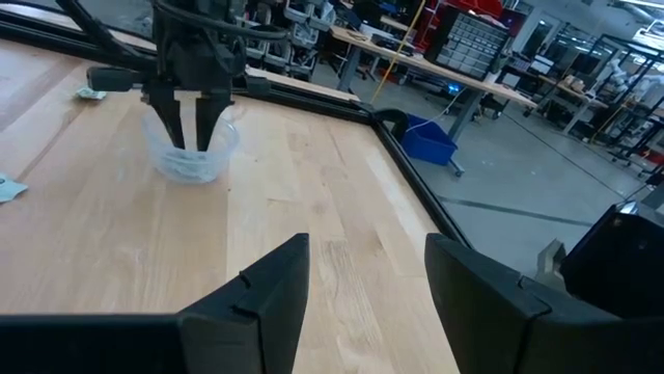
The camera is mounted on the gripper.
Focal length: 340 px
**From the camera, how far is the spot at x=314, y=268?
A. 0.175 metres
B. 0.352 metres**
B.

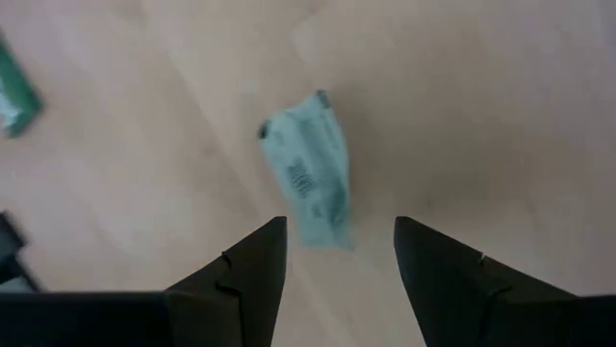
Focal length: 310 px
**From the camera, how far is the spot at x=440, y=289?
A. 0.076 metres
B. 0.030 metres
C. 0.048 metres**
A.

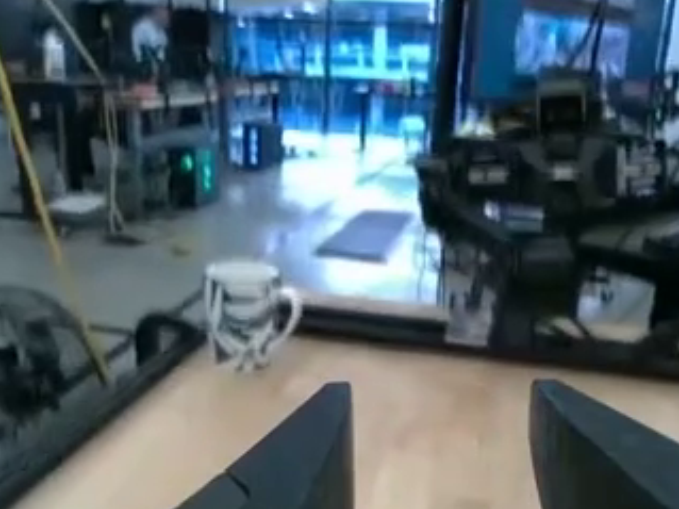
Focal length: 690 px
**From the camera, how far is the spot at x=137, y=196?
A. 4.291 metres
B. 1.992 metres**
A.

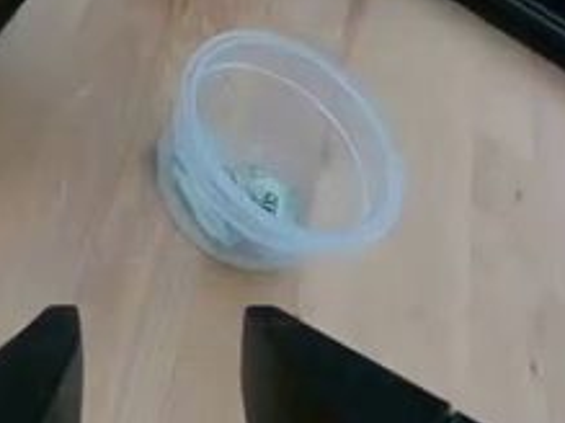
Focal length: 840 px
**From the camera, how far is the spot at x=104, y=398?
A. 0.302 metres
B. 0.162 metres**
A.

